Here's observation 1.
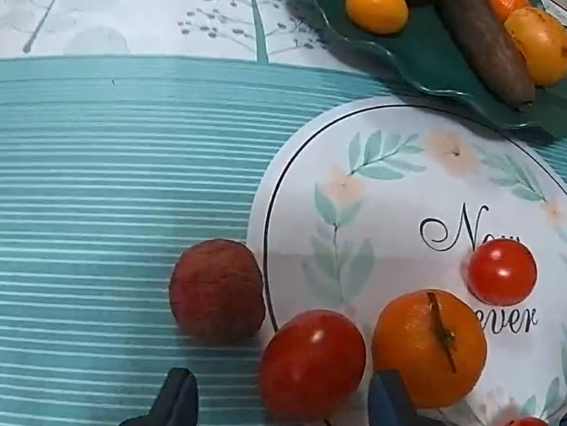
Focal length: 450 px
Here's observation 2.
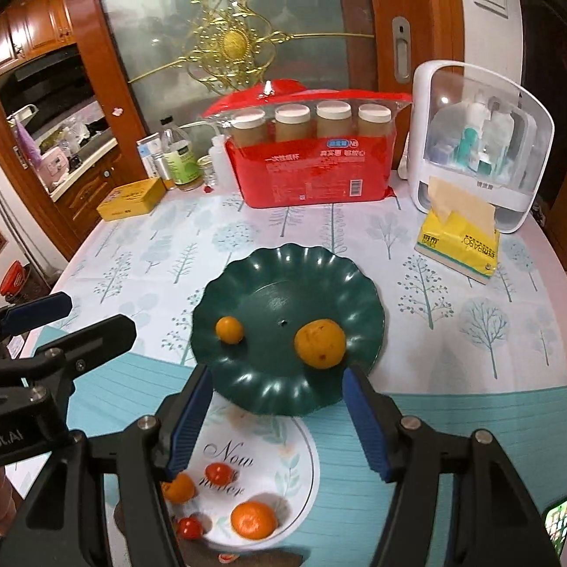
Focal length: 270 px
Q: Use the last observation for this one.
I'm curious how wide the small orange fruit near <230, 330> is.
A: 3.7 centimeters
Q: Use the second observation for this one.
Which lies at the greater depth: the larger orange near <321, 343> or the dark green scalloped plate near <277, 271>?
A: the dark green scalloped plate
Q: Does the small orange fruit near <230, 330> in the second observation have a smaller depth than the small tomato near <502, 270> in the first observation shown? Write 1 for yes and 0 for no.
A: 0
